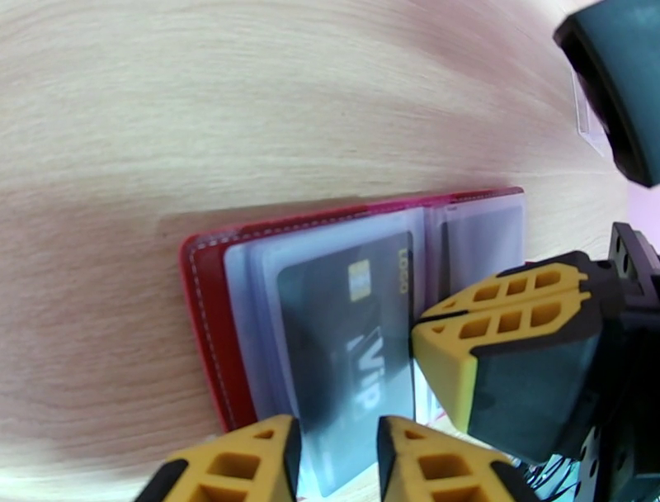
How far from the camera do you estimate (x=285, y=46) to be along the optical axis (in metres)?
0.087

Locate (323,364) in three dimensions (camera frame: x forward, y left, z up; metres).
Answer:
(0.099, 0.003, -0.031)

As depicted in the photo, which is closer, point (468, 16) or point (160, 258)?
point (160, 258)

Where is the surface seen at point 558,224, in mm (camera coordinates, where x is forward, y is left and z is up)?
(200, -156, 24)

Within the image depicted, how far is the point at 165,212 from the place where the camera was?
0.079 metres

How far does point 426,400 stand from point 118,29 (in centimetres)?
17.1

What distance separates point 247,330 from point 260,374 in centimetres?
1.4

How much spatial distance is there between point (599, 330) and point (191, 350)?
10.7cm

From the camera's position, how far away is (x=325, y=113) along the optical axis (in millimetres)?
98

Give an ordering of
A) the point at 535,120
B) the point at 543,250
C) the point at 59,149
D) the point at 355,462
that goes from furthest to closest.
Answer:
the point at 543,250, the point at 535,120, the point at 355,462, the point at 59,149

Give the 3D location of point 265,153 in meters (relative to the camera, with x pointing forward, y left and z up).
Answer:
(0.091, 0.018, 0.028)

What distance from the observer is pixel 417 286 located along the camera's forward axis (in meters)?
0.119

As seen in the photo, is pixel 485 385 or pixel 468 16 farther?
pixel 468 16

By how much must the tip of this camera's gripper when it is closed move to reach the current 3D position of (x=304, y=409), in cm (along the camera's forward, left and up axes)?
(0.7, 1.1, 0.3)

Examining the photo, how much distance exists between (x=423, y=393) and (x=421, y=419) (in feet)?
0.050

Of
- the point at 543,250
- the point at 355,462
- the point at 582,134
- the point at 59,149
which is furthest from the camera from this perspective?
the point at 582,134

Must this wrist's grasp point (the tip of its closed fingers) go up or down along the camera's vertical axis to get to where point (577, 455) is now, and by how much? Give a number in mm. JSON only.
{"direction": "down", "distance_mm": 22}

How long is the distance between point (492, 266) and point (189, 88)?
131mm

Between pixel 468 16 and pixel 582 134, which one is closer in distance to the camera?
pixel 468 16

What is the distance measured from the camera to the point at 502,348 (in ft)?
0.272

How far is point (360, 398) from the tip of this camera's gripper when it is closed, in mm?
21

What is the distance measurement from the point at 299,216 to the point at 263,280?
0.074ft

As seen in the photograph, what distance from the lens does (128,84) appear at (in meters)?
0.067

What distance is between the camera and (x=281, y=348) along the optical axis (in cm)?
9.0

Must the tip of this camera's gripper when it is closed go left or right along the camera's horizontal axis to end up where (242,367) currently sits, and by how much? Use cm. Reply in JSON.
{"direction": "left", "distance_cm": 2.7}

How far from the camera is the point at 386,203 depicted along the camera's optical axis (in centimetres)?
11.4

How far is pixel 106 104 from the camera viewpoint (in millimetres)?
65
